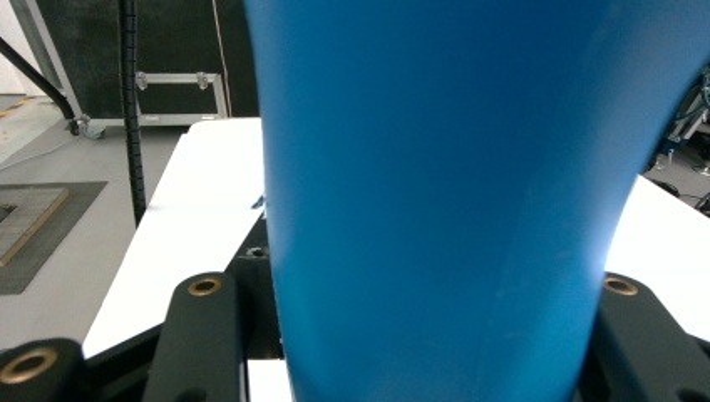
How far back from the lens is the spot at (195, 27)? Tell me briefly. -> Roughly 156.9 centimetres from the viewpoint.
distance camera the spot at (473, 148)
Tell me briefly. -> Looks like 4.3 centimetres.
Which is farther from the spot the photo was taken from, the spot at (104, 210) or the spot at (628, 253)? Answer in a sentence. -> The farther one is the spot at (104, 210).
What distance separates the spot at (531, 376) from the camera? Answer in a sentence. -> The spot at (531, 376) sits about 6.0 centimetres away.
